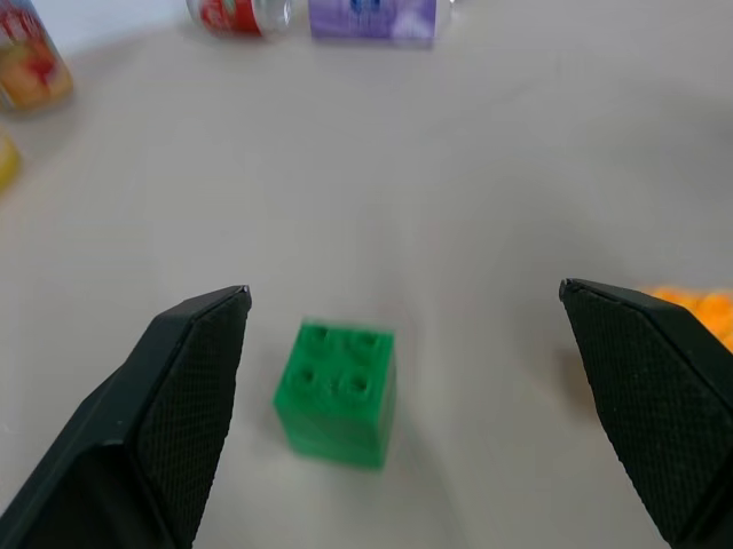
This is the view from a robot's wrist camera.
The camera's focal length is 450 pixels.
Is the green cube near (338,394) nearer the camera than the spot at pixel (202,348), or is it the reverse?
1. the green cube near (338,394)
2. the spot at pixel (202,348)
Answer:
2.
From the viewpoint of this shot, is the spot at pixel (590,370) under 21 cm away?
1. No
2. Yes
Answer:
2.
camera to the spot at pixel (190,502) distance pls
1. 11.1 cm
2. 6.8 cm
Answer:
2.
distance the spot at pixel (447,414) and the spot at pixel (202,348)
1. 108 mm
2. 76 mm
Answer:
1.
